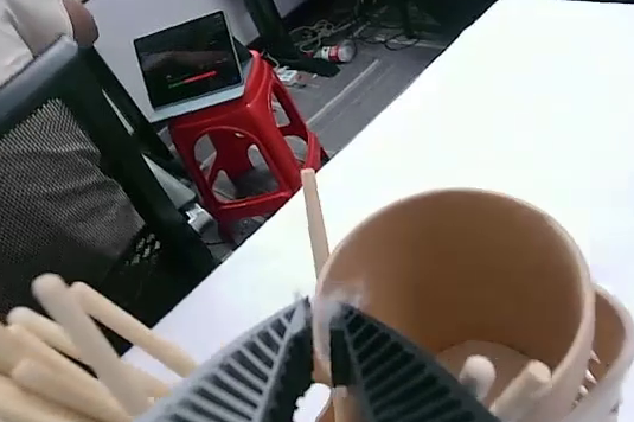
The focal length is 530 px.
How broad is the laptop in cm?
Answer:
Around 24 cm.
